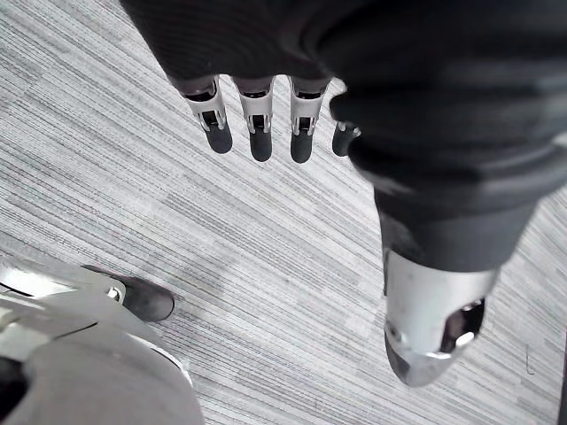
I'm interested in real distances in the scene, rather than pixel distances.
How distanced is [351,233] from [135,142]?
542mm

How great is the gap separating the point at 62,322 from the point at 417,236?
0.216 metres

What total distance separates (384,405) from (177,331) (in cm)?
54.7

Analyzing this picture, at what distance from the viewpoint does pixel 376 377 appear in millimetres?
692

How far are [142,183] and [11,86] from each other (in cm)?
28.1

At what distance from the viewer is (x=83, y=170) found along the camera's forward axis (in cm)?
51.2

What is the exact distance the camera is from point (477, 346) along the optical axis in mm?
806

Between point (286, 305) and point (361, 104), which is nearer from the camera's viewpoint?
point (361, 104)

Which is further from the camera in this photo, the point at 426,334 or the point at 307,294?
the point at 307,294

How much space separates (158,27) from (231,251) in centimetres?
54.1

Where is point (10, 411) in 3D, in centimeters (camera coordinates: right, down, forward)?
(-10.9, 7.3, 10.1)

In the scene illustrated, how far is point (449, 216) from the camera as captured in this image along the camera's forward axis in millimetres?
63

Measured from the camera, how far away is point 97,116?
1.738 feet

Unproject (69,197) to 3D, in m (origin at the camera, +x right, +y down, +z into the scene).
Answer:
(-0.409, -0.043, 0.499)

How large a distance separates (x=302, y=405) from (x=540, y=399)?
2.808ft

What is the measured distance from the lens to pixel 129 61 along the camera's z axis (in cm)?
56.5

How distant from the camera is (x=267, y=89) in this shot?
13.8 centimetres

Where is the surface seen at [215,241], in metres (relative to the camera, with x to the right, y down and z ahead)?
(-0.164, 0.043, 0.586)

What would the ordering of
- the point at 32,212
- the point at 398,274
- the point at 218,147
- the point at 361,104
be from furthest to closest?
the point at 32,212
the point at 218,147
the point at 398,274
the point at 361,104

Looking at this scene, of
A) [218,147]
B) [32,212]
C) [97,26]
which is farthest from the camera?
[97,26]

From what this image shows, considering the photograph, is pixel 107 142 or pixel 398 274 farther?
pixel 107 142

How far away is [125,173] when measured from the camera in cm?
53.6

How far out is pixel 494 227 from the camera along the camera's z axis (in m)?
0.063
